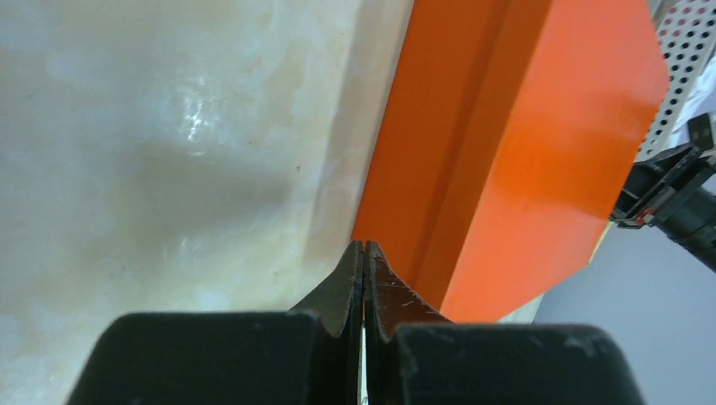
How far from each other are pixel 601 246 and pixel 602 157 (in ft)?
1.964

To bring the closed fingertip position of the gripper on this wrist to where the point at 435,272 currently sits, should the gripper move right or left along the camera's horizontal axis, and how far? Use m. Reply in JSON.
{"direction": "right", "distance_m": 0.032}

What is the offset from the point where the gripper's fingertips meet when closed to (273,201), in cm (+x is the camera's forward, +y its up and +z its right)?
(0.4, 2.0, -3.8)

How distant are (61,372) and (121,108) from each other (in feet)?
0.286

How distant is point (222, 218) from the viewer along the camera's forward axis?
0.138m

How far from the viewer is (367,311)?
3.15 inches

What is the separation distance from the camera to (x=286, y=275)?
0.176 m

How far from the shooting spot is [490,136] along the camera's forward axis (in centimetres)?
14.5

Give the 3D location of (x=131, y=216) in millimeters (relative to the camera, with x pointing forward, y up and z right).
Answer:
(114, -4, -73)

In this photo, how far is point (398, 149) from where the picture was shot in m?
0.174

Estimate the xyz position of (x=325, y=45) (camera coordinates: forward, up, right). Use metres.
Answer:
(0.143, 0.062, -0.015)

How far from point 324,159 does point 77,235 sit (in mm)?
94

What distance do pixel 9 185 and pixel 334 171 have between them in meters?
0.112

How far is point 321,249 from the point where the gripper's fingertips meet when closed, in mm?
44

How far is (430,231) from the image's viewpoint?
0.539 feet

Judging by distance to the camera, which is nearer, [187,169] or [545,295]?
[187,169]

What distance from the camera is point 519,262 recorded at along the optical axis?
0.222m

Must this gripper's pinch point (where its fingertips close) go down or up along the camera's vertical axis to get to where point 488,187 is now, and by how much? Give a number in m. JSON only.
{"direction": "up", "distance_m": 0.025}

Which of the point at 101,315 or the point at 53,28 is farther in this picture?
the point at 101,315

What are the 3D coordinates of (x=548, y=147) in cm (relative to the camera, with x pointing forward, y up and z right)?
(18.1, 2.8, 9.2)

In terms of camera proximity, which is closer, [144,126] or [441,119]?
[144,126]

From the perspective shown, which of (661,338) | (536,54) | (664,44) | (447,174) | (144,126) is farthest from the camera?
(661,338)

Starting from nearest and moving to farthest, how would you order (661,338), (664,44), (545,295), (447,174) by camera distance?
(447,174)
(664,44)
(661,338)
(545,295)

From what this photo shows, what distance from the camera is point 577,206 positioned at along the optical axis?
0.272 meters

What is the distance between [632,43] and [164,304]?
0.934 feet

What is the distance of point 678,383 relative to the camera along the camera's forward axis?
0.691 m

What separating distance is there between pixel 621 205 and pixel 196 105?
44.4 centimetres
